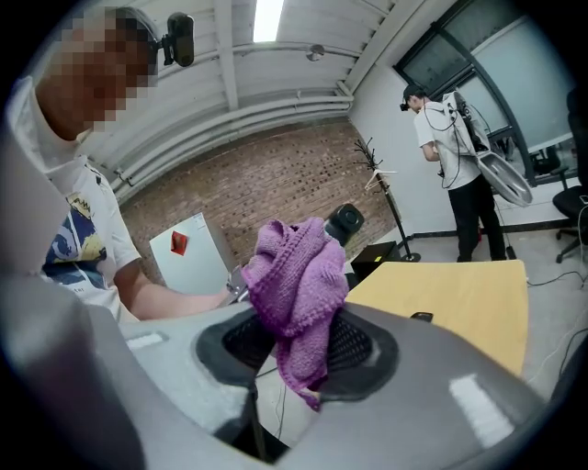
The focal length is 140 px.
The camera sees the spot at (221, 147) at a depth of 5.0 feet.
The spot at (356, 166) lies at roughly 6.4 feet from the camera.
Of the spot at (254, 241) and the spot at (381, 152), the one sitting further away is the spot at (381, 152).
